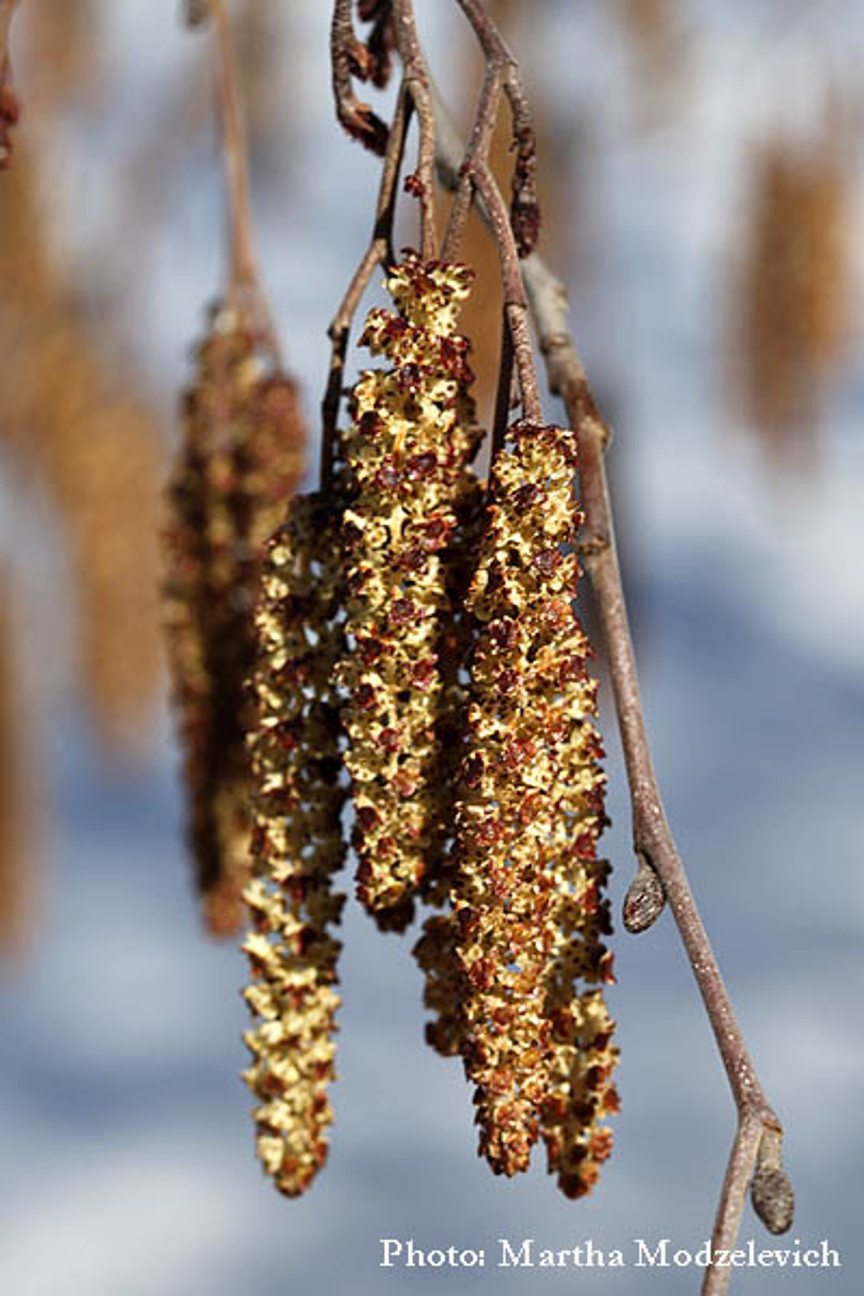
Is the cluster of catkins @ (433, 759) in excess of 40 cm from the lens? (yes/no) no
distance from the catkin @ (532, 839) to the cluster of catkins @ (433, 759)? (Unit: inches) 0.5 in or so.
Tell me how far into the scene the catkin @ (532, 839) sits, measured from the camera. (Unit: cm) It's about 19.4 cm away.
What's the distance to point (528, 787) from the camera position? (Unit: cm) Roughly 19.3 cm from the viewpoint.
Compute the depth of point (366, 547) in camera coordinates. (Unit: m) Roughly 0.200 m from the viewpoint.
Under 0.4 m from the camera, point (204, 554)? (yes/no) yes
